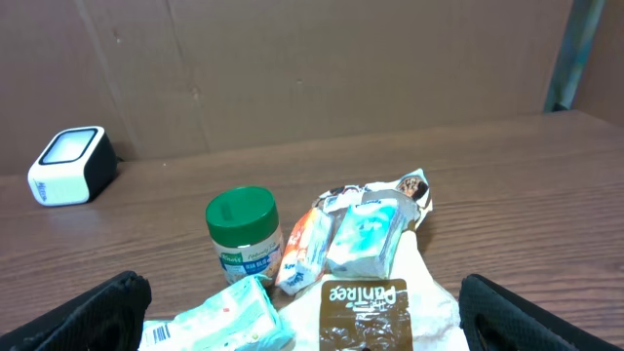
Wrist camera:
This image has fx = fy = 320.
(1) Would the green-lidded jar make it through a 1.1 inches-wide passage?
Solution: no
